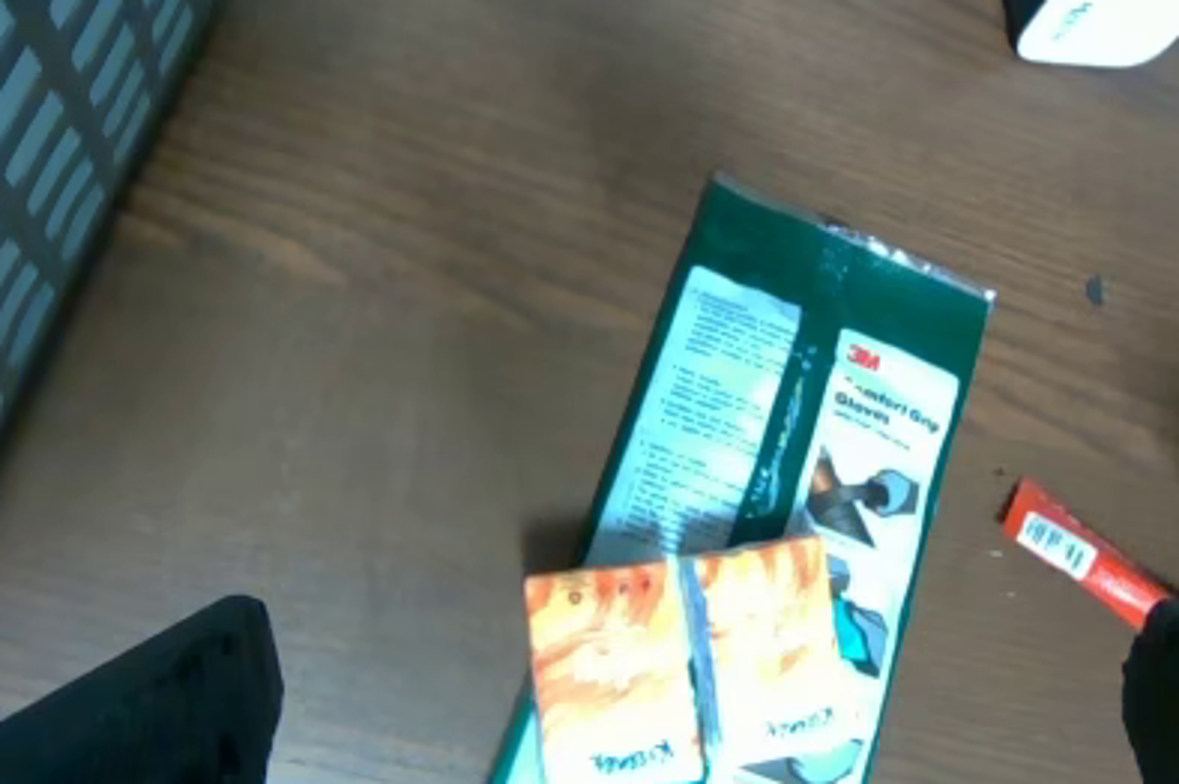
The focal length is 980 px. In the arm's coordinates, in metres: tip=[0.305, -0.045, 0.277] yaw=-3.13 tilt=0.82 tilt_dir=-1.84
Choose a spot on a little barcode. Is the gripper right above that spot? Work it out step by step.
Little barcode: pixel (1042, 537)
Going straight down, the gripper lands at: (469, 637)
Error right in the image ~ 0.243 m
Error up in the image ~ 0.043 m
Image right, in the arm's axes = (cos(yaw), sin(yaw)) = (cos(-3.13), sin(-3.13)) = (-1.000, -0.012)
Image up, in the arm's axes = (-sin(yaw), cos(yaw)) = (0.012, -1.000)
Move = error right * image right + error up * image up = 0.243 * (-1.000, -0.012) + 0.043 * (0.012, -1.000) = (-0.242, -0.046) m
New position = tip + move = (0.305, -0.045) + (-0.242, -0.046) = (0.063, -0.091) m
Length of the move = sqrt((-0.242)**2 + (-0.046)**2) = 0.246 m
Lined up (within 0.02 m)? 0.246 >= 0.02, so no
